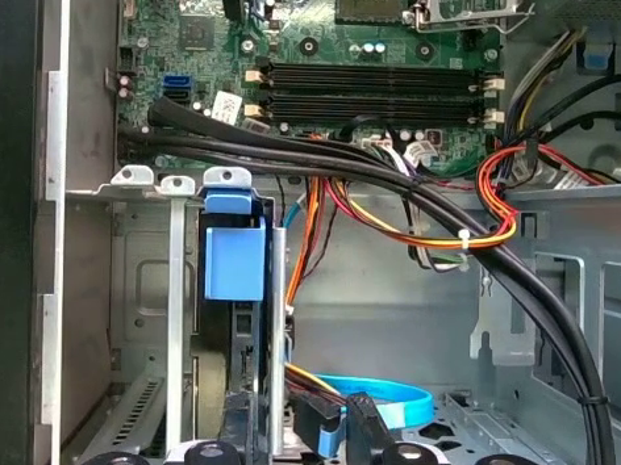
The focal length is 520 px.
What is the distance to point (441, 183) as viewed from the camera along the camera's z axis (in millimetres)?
342

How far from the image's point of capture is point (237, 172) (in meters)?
0.19

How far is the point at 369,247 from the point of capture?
0.35 m

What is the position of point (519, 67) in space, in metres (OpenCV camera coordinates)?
(0.139, -0.110, 0.352)

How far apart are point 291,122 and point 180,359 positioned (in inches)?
7.15

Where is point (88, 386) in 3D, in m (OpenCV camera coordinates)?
(-0.117, 0.081, 0.268)

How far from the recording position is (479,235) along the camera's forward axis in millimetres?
255

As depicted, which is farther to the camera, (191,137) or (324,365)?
(324,365)

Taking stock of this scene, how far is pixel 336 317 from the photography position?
0.35 metres

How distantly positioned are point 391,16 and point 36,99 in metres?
0.24

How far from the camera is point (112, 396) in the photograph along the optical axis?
0.972 feet

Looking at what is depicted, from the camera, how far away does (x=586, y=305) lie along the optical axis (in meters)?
0.26

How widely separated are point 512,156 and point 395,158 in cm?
7.9

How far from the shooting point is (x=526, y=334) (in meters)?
0.30

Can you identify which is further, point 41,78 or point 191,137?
point 191,137

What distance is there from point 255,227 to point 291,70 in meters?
0.16

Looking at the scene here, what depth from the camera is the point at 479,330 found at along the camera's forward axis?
11.88 inches

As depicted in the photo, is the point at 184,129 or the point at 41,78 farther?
the point at 184,129

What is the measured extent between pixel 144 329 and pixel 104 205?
86mm

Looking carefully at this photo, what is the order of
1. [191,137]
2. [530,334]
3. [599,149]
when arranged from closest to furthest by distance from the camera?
[191,137], [530,334], [599,149]

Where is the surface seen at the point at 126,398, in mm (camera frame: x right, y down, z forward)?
(-103, 93, 286)

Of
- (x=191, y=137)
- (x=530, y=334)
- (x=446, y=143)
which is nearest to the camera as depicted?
(x=191, y=137)

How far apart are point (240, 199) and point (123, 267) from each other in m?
0.18
